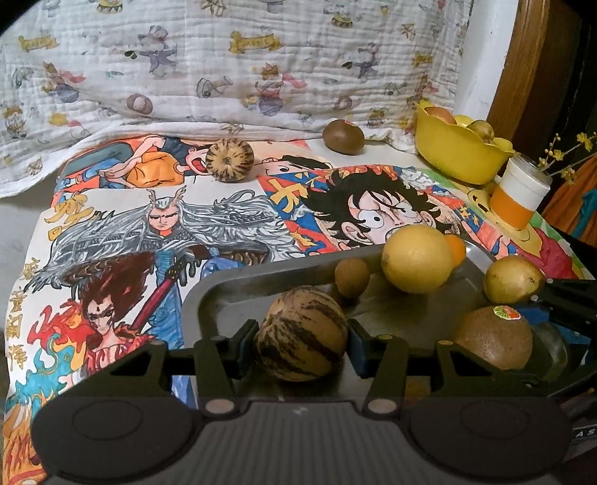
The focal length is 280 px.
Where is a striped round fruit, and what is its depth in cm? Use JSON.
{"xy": [302, 332], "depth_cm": 12.1}
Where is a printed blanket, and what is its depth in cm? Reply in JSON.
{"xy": [224, 67], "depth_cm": 27.7}
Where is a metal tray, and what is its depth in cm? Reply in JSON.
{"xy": [209, 295], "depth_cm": 17.3}
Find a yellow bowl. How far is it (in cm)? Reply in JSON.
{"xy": [455, 153], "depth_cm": 37.4}
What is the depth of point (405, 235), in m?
0.198
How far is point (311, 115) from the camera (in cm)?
39.1
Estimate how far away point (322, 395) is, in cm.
14.4
